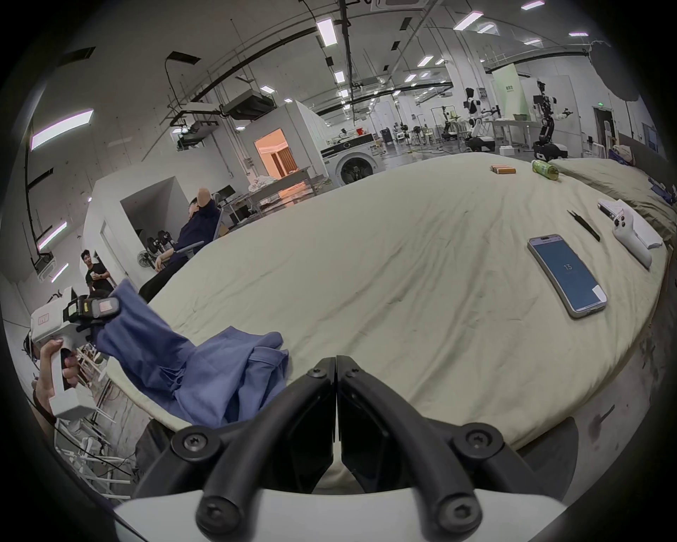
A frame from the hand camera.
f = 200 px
Prompt: So which is further, point column 315, row 294 or point column 406, row 99?
Response: point column 406, row 99

Prompt: How far into the scene is point column 327, row 304, counting from the camera (cm)? Number only.
Response: 30.6

Prompt: how much behind point column 364, row 331 is point column 266, row 156
I need it in cm. Number only.
Response: 603.4

Prompt: Looking at this photo, what's the depth of point column 322, row 246 (cm)? Number only.
Response: 48.2

